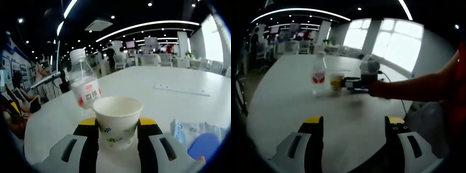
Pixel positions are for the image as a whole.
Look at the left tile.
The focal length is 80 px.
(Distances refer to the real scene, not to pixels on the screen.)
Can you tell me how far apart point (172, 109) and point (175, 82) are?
0.746ft

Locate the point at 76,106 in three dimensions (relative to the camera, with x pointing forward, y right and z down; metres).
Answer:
(0.265, -0.162, 0.085)

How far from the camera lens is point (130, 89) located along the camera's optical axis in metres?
0.341

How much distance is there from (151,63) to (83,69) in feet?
7.640

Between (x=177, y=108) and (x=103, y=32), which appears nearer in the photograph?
(x=177, y=108)

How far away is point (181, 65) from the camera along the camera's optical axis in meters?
1.925

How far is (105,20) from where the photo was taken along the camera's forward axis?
2.237 m

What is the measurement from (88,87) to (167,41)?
6064 millimetres

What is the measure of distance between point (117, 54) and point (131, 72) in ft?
7.931

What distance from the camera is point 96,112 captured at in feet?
0.276

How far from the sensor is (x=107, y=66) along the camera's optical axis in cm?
389.4

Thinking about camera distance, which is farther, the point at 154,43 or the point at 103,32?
the point at 103,32

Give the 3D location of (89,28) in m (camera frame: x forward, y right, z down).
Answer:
(2.502, -1.188, -2.444)

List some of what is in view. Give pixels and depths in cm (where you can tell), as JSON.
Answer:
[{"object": "paper cup", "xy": [117, 121], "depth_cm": 7.5}, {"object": "white bench", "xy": [173, 104], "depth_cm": 18.3}, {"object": "capped water bottle", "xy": [85, 84]}, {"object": "plastic packet", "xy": [196, 130]}]

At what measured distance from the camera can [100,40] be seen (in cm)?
449.0

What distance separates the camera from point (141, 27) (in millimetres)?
3539

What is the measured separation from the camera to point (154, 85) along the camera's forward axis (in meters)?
0.331

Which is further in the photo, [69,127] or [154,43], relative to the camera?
[154,43]
